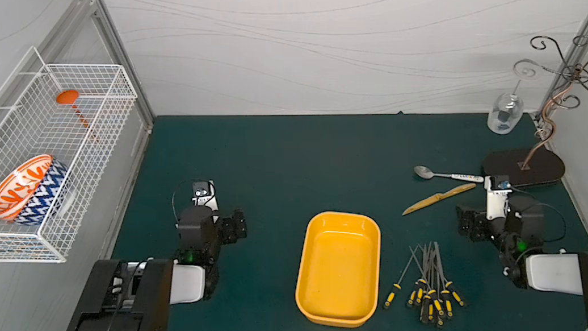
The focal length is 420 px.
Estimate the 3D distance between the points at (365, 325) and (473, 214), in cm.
32.2
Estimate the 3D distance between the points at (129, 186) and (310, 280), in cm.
59.5
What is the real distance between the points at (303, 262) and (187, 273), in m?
0.292
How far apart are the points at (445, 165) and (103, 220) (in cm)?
89.4
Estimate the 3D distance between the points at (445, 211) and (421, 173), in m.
0.119
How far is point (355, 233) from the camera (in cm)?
97.5
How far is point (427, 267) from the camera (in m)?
0.924
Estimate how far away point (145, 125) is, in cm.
125.0
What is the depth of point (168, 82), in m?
1.179
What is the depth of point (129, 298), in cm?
52.3
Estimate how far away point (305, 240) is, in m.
0.908
